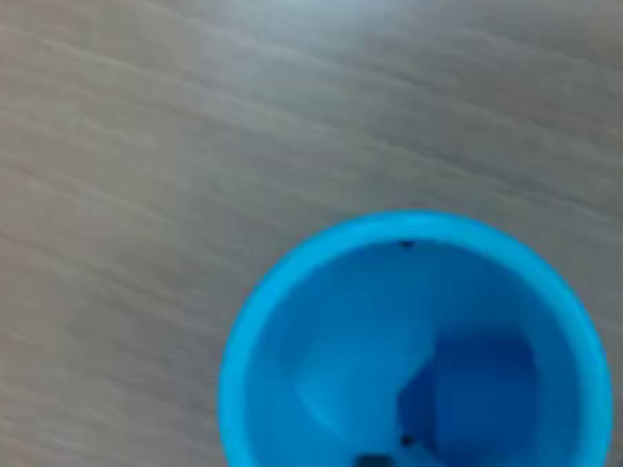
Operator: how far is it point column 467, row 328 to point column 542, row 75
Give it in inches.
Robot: approx 3.4in
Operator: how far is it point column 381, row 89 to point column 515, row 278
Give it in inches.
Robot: approx 3.6in
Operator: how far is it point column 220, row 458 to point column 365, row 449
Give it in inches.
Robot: approx 2.1in
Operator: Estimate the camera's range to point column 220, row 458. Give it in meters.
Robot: I'd estimate 0.301m.
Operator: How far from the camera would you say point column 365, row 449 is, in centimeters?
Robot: 28.8cm.
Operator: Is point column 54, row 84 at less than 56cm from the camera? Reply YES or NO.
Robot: YES
